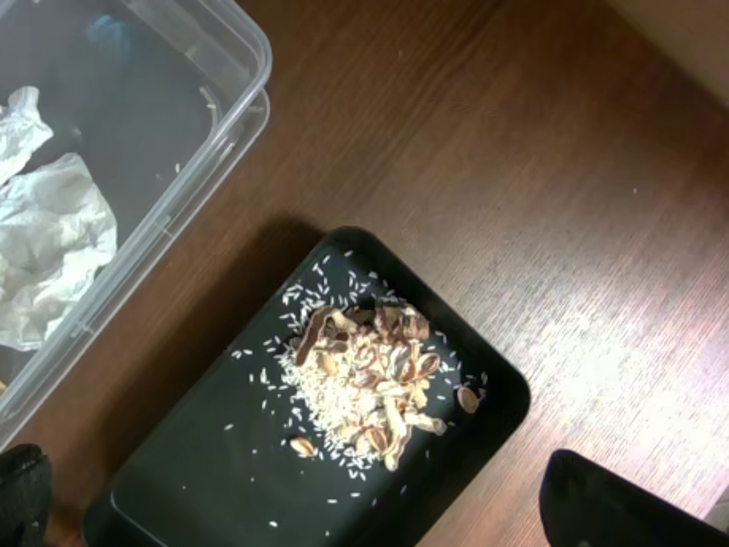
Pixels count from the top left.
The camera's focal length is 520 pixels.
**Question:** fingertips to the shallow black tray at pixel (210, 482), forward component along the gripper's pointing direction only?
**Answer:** around 20.5 centimetres

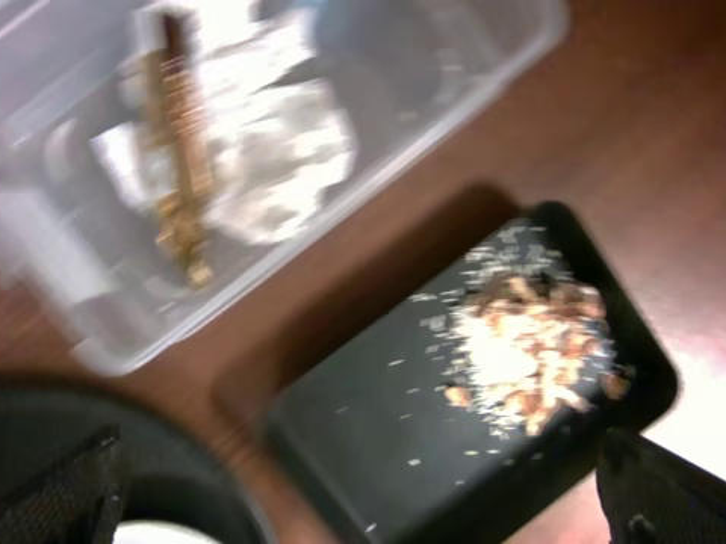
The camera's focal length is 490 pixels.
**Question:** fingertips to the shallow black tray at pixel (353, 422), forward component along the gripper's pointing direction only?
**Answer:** around 21.9 centimetres

